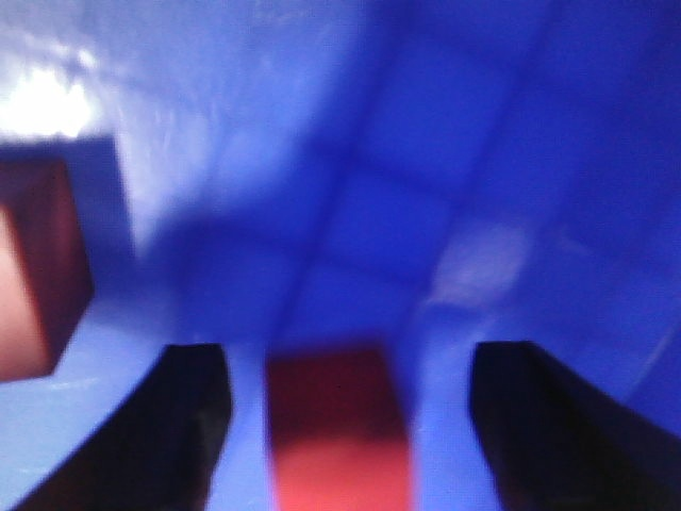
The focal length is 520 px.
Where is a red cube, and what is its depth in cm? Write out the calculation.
Location: (46, 281)
Edges: (46, 161), (46, 374)
Size in pixels = 374 − 161 = 213 px
Actual size ≈ 4.8 cm
Depth = focal length × actual size ÷ size in pixels = 520 × 4.8 ÷ 213 = 11.7 cm
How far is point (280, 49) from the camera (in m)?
0.128
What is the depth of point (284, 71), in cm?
13.0
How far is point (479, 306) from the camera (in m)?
0.167
